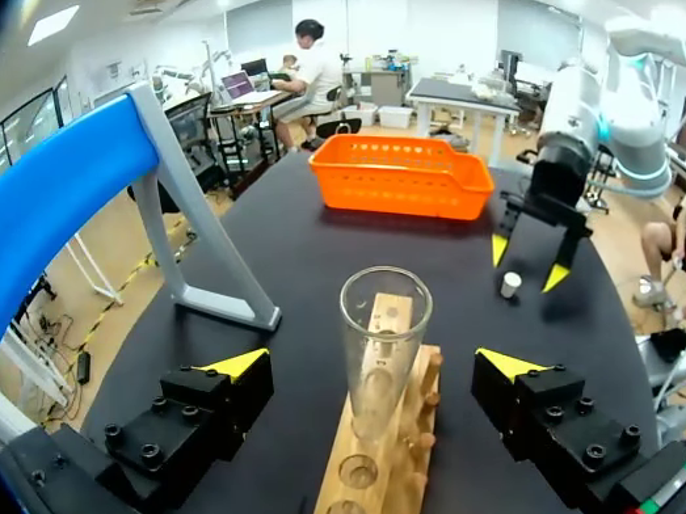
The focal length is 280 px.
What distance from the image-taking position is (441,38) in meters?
3.45

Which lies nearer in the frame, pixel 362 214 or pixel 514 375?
pixel 514 375

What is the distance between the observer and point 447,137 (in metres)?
2.06

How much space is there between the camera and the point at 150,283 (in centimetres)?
149.2

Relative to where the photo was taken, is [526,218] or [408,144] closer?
[526,218]

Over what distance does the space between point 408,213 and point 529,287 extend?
0.22m

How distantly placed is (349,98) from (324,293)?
12.911ft

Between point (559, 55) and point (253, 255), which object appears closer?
point (253, 255)

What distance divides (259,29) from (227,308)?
618.3 cm

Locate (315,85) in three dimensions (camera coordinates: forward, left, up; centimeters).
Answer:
(207.9, 27.1, 147.5)

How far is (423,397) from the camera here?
0.21m

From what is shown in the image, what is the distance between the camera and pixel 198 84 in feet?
6.43

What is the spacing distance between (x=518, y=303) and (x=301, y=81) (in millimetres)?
2319

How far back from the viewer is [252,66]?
14.602ft

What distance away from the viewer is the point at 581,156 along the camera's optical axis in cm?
21.4

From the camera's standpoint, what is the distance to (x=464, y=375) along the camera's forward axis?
0.24 m

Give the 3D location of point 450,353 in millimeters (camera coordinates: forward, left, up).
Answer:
(259, -109, -100)

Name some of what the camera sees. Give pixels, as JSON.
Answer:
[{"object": "wooden rack", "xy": [370, 474]}, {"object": "glass test tube", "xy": [383, 332]}]
